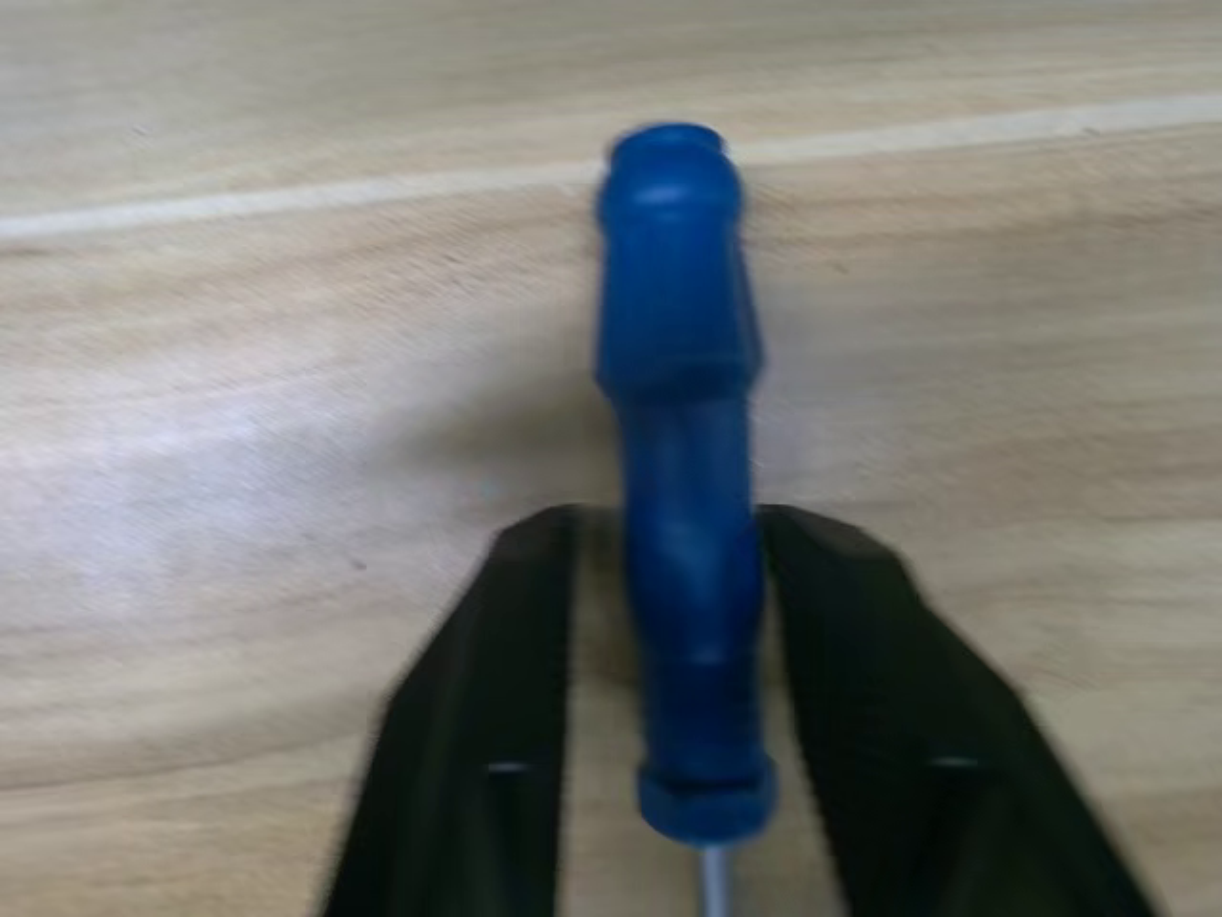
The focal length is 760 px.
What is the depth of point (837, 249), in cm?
11.0
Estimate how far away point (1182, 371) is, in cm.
11.0
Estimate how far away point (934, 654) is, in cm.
6.8
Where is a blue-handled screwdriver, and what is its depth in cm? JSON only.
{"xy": [682, 575], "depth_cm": 9.1}
